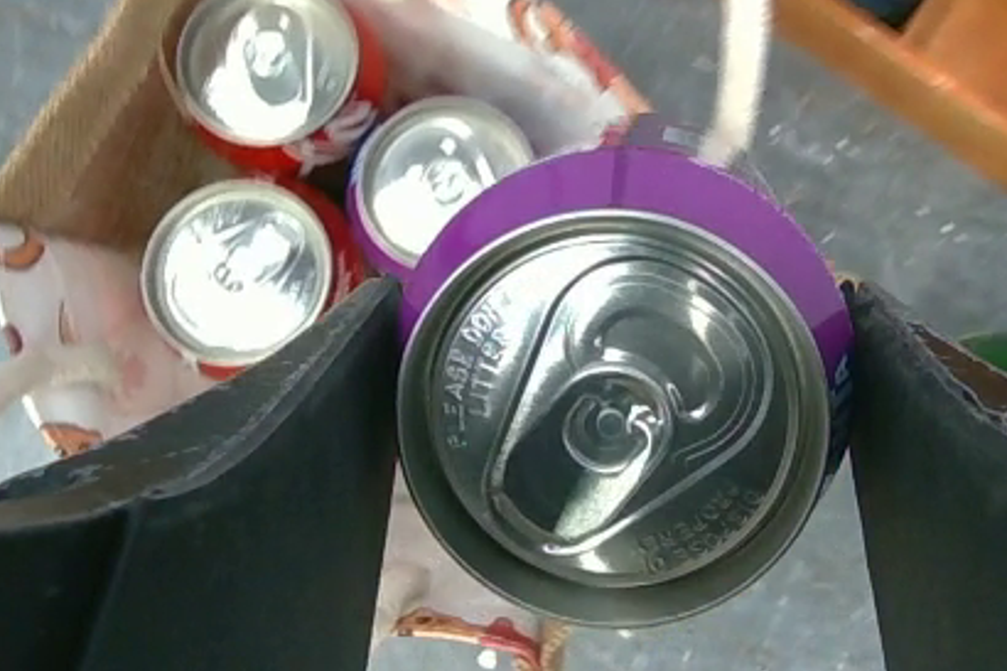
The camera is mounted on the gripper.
The purple aluminium drink can at <625, 377> has a width of 0.06 m.
In this image, the depth of the purple aluminium drink can at <625, 377> is roughly 0.12 m.
